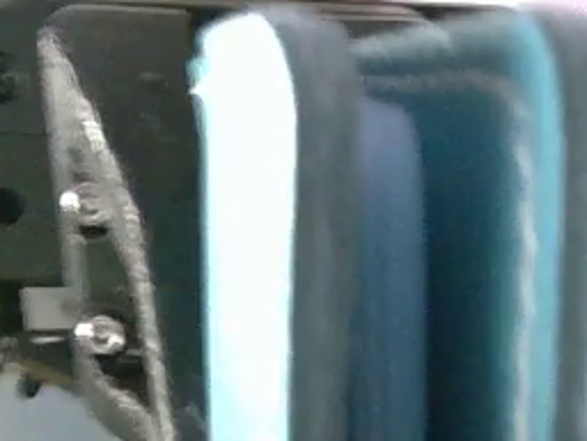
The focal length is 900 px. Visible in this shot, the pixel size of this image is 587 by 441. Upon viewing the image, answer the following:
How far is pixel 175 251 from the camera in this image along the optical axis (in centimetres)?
9.9

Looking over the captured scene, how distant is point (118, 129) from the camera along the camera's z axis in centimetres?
11.4

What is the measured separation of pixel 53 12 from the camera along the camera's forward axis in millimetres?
136

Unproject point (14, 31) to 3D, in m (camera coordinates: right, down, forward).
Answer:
(-0.041, -0.027, 0.142)

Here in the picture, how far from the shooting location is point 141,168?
0.357 ft

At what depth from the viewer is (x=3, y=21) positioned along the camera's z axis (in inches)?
5.58

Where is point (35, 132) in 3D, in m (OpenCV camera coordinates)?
(-0.041, -0.013, 0.150)

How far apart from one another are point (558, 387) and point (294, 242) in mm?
19

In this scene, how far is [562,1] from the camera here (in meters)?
0.624

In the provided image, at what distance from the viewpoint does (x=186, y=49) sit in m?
0.129

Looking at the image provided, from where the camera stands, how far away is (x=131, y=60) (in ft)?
0.410

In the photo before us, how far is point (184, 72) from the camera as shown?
0.410ft

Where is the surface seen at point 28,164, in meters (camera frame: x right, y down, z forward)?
(-0.043, -0.009, 0.153)
